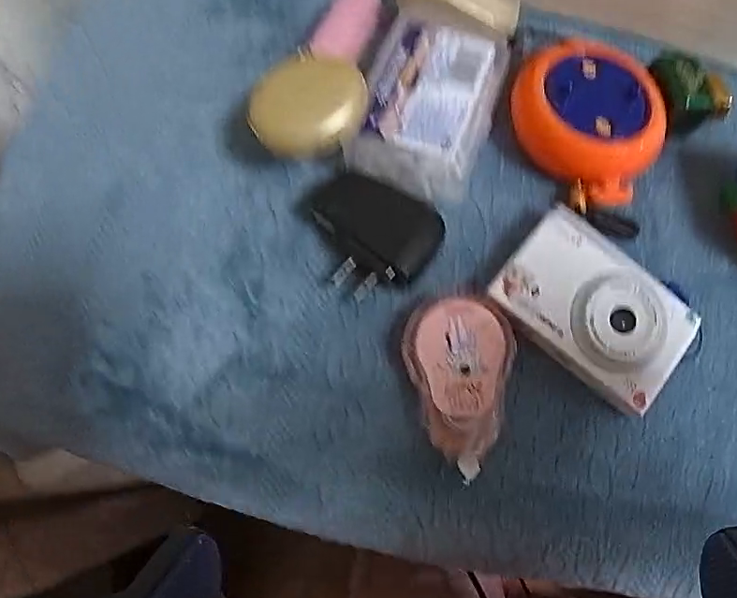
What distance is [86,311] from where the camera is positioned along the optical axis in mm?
250

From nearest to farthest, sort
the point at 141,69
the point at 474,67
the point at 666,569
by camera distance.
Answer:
the point at 666,569
the point at 474,67
the point at 141,69

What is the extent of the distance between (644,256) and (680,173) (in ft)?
0.17

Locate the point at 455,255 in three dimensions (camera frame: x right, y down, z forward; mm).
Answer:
(36, -19, 241)

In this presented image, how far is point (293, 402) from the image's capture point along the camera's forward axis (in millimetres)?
231

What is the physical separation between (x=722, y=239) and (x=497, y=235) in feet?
0.36

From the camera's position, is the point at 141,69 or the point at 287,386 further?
the point at 141,69

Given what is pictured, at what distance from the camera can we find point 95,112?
0.28 metres

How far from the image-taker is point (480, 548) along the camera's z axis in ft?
0.69

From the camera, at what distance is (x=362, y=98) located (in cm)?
23.9

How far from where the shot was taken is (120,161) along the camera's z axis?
269 millimetres

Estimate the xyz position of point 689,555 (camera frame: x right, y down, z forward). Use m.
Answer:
(0.135, 0.108, 0.199)

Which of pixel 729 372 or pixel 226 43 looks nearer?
pixel 729 372

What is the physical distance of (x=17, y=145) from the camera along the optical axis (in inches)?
11.08

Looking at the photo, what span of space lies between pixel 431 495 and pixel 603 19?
0.844ft

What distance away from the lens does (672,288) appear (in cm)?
22.8

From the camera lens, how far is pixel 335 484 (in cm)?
22.1

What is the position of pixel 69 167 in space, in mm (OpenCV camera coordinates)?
(-160, -72, 272)

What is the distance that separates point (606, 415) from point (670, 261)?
7.8cm

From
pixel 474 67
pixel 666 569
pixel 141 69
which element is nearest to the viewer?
pixel 666 569

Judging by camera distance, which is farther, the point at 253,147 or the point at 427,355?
the point at 253,147

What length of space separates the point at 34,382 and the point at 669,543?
0.30 m

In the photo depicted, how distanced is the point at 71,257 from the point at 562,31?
27.2 cm
